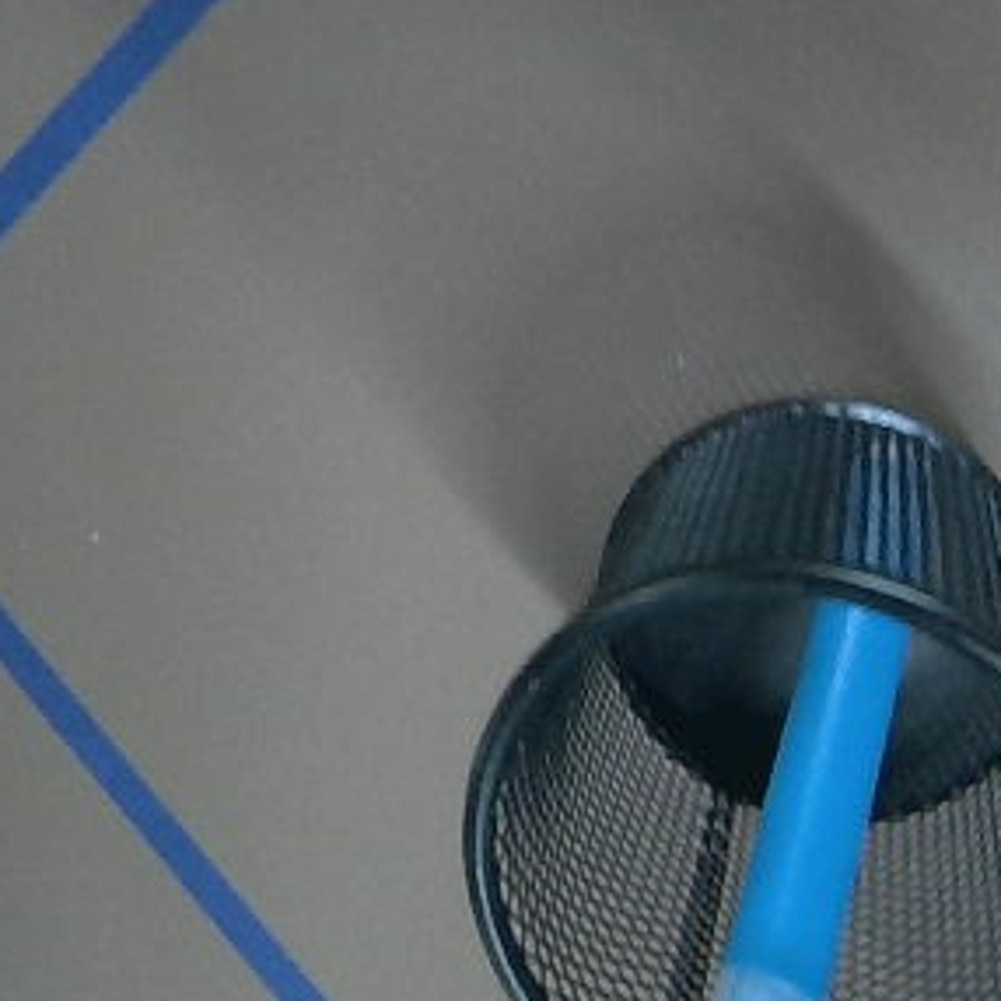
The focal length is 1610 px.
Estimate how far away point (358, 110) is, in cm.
31.9
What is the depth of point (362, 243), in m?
0.32
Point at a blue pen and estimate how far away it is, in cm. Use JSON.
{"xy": [820, 782], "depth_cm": 23.4}
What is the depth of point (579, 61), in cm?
30.4
